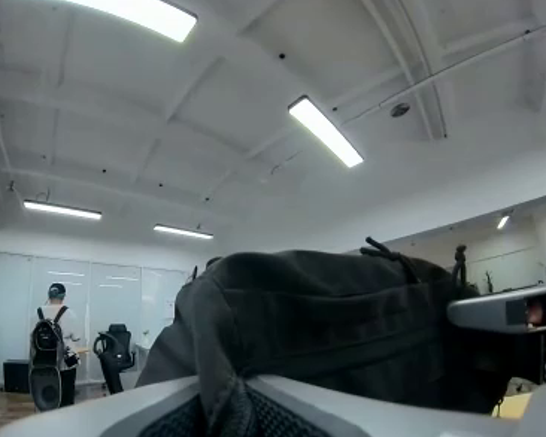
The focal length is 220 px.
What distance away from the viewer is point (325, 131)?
7.129 feet

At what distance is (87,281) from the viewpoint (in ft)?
10.66

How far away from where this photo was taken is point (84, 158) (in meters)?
2.93

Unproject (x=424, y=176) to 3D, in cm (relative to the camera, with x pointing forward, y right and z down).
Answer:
(321.5, 226.3, -68.9)

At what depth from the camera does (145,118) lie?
105.21 inches

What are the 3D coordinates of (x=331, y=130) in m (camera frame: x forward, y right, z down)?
(2.154, 0.564, -0.839)

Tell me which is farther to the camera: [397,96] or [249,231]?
[249,231]

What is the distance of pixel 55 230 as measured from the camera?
3.15 meters

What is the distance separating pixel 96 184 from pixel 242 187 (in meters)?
2.75

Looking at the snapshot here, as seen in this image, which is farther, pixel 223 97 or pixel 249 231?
pixel 249 231

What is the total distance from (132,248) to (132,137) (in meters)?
2.48

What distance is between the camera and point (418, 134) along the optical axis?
3302 mm

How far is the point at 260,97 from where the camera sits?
2.77 metres

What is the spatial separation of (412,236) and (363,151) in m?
1.54

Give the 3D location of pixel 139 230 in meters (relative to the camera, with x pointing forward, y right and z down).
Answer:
(4.499, -2.968, 0.177)

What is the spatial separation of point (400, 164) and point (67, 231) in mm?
6055

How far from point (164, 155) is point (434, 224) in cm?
417.7

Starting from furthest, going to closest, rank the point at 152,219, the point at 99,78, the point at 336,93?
1. the point at 152,219
2. the point at 336,93
3. the point at 99,78

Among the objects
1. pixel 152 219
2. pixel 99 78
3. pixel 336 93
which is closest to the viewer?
pixel 99 78

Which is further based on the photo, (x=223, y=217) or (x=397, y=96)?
(x=223, y=217)

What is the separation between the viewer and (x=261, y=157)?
3.88m

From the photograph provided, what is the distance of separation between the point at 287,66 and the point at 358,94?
937mm

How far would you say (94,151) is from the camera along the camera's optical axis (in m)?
2.89
